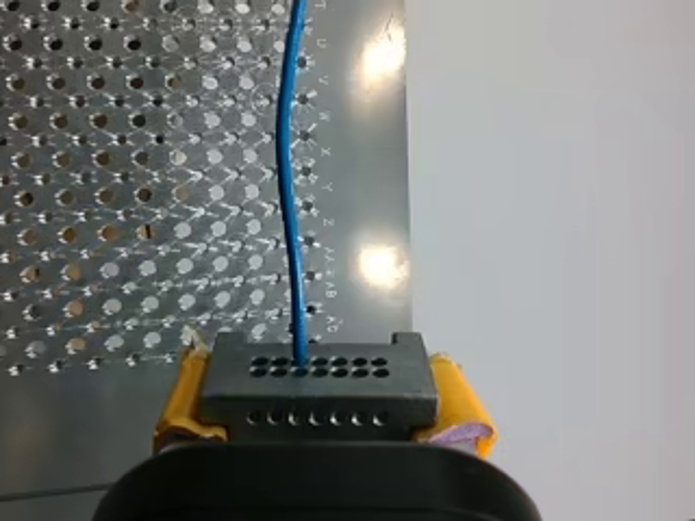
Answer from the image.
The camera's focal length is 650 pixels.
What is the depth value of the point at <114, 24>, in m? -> 0.347 m
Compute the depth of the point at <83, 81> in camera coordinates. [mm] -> 342 mm
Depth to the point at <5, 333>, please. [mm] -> 338 mm
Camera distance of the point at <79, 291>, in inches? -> 13.6 in
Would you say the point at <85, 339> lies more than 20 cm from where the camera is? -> Yes
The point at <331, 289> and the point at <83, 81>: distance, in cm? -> 17.5 cm
